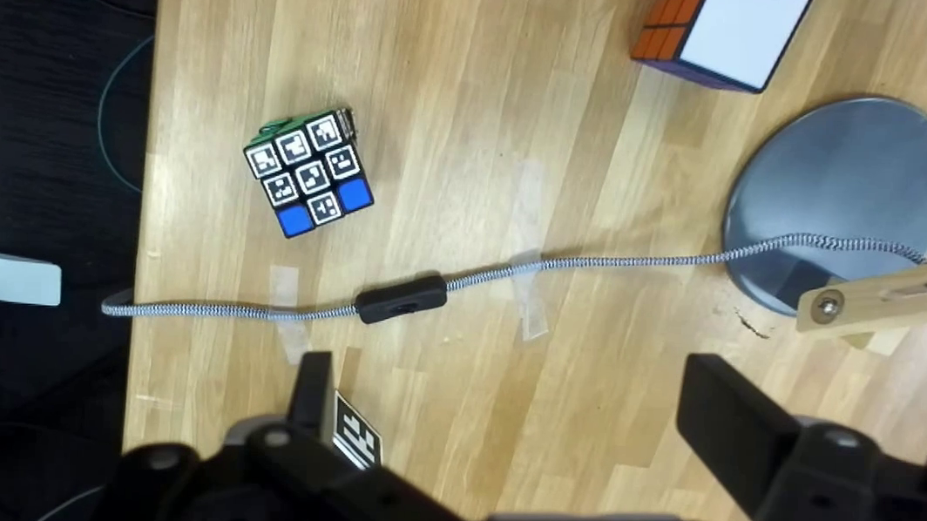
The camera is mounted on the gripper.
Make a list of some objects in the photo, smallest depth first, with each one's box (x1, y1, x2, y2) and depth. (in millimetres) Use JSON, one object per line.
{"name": "Rubik's cube with markers", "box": [244, 109, 374, 238], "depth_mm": 346}
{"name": "black inline cord switch", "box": [355, 274, 448, 325], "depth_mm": 414}

